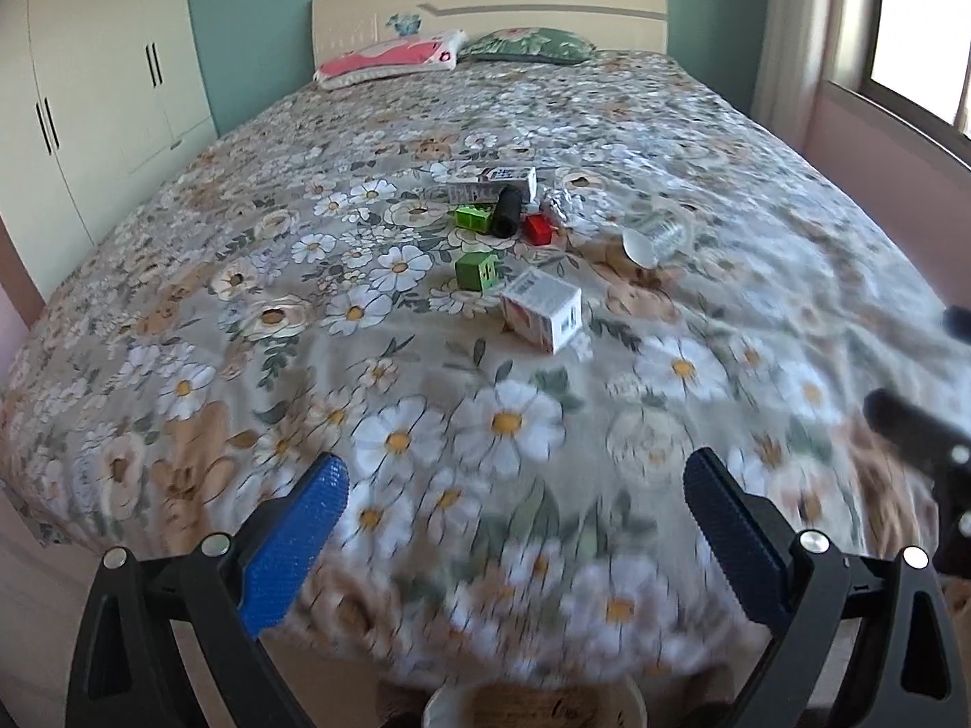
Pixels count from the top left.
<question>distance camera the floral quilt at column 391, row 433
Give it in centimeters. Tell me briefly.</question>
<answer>Looks like 30 cm.</answer>
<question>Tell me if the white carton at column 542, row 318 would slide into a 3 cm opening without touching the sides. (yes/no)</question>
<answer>No</answer>
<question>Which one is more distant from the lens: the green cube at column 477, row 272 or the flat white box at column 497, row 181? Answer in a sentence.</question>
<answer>The flat white box lies farther out.</answer>
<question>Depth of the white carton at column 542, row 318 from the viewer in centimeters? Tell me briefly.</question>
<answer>About 33 cm from the camera.</answer>
